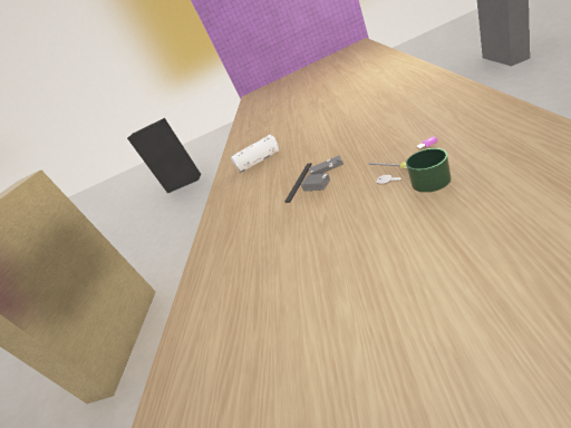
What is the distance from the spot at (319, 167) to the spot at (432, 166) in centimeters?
24.4
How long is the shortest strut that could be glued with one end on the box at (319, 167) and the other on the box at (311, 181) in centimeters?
1.6
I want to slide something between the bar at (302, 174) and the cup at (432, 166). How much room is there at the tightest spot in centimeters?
24.3
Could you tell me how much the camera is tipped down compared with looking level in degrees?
31
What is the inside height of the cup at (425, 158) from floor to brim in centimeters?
4.2
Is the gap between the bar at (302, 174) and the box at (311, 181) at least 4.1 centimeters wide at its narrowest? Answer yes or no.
No.
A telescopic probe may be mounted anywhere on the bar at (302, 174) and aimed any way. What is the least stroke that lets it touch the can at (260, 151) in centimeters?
15.9
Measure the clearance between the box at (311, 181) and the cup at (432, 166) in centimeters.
17.4
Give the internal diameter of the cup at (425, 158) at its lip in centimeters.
5.8
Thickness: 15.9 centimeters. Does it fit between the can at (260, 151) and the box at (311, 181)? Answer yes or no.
Yes.
